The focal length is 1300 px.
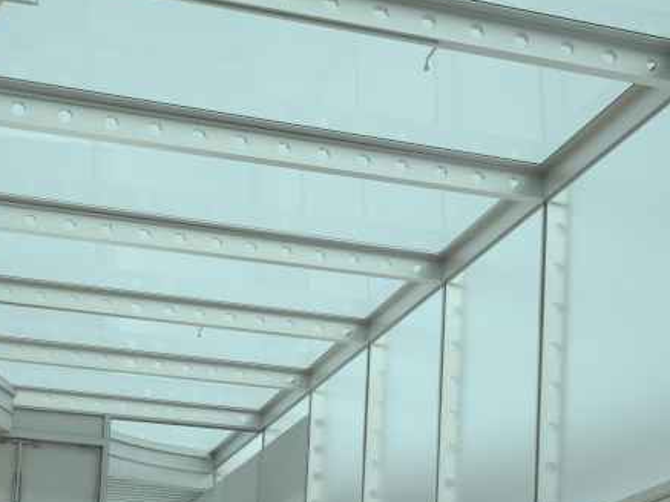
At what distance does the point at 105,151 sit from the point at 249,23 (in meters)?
1.93

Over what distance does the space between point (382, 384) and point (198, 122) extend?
406 centimetres

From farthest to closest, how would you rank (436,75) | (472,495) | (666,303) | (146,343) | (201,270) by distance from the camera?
(146,343), (201,270), (472,495), (436,75), (666,303)

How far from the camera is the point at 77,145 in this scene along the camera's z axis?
9.97 meters

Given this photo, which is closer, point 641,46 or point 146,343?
point 641,46

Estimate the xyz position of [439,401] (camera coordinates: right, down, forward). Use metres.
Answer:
(0.90, 1.23, 11.48)

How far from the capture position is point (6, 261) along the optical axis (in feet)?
39.1

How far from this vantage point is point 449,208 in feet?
36.3

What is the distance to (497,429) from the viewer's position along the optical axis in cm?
1033

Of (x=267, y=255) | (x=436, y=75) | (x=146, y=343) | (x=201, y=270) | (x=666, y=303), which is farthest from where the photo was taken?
(x=146, y=343)

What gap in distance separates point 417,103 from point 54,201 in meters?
3.05

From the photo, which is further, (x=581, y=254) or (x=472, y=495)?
(x=472, y=495)

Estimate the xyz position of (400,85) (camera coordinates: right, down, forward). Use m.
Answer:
(0.42, -0.99, 9.31)

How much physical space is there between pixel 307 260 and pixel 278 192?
940mm

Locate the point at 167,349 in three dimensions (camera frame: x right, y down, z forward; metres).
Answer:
(-1.76, 0.98, 14.19)

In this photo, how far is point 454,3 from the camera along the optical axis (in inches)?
333

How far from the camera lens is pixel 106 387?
15.5 m

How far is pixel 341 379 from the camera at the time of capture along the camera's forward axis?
45.9 ft

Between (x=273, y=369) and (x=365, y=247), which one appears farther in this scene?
(x=273, y=369)

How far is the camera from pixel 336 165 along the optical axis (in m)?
9.91

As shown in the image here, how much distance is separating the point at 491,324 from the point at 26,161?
3.74 metres

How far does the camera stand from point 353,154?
999cm

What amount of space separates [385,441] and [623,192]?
13.0 ft
